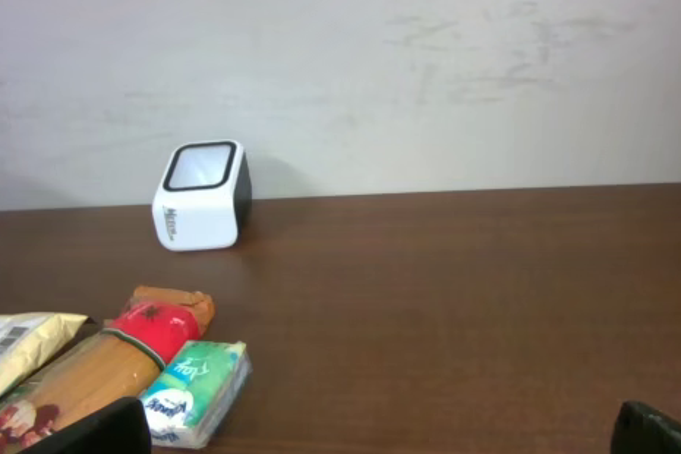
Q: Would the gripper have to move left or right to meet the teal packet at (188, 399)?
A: left
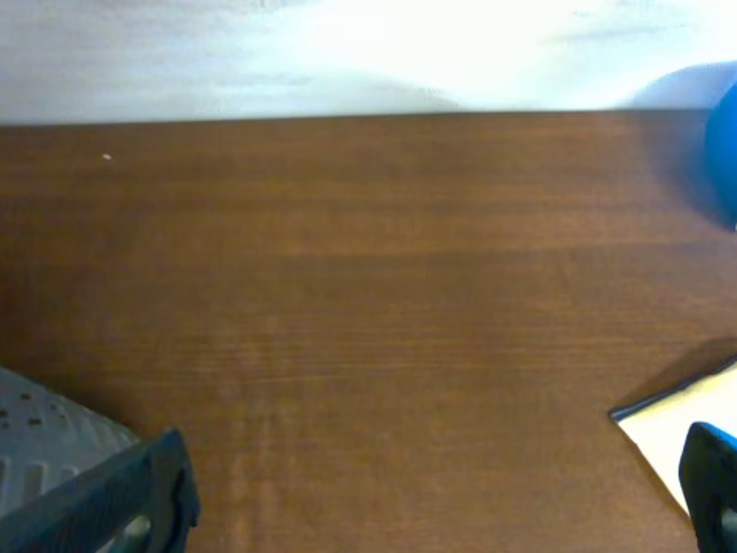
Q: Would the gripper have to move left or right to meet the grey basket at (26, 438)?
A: left
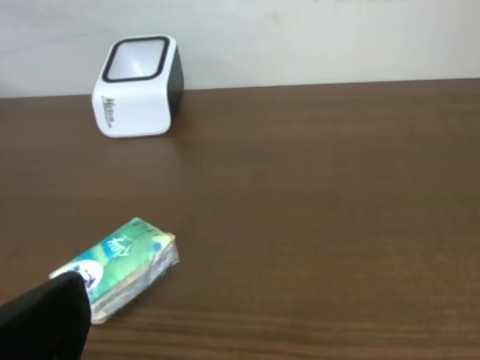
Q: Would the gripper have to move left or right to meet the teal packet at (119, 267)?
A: left
